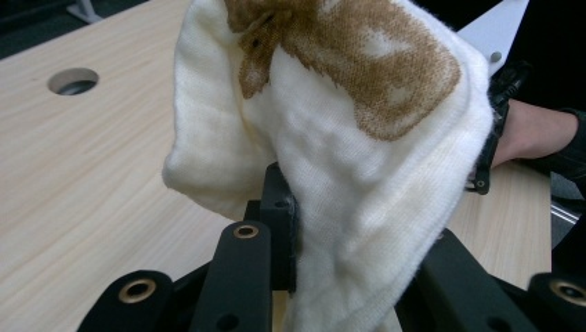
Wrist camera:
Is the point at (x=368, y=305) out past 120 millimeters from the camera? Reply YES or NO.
NO.
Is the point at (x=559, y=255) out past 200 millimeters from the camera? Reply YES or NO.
YES.
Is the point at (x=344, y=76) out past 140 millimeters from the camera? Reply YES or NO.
NO.
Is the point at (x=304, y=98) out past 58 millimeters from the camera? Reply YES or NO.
YES.
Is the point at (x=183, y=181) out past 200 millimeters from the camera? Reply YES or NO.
NO.
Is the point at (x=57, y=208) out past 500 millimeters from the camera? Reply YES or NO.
NO.
